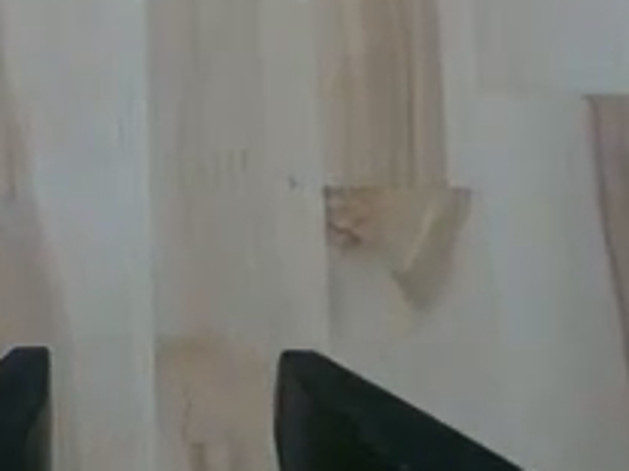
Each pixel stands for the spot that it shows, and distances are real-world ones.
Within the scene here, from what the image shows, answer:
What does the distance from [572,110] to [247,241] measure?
0.311ft

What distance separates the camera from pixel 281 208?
0.24 m

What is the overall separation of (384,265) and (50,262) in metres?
0.08

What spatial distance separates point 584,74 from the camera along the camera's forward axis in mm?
278

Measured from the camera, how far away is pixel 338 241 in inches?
9.65

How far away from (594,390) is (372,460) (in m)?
0.19

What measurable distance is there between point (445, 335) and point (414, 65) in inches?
2.68

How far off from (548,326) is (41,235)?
0.13 meters

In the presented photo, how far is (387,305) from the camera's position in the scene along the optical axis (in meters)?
0.25

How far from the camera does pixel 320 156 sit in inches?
9.73

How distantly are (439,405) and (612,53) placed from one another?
0.347ft

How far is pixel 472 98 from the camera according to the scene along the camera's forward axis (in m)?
0.27

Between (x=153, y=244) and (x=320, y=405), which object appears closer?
(x=320, y=405)

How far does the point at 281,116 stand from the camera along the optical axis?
245mm

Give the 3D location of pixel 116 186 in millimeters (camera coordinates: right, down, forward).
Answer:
(-46, -11, 227)

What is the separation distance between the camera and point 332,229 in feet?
0.80

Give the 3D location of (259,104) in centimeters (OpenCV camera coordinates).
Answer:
(-1.4, -3.2, 24.4)

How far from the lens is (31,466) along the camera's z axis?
8.1 centimetres

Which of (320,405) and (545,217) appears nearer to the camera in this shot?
(320,405)

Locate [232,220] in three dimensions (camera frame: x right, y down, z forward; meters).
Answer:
(-0.020, -0.004, 0.236)
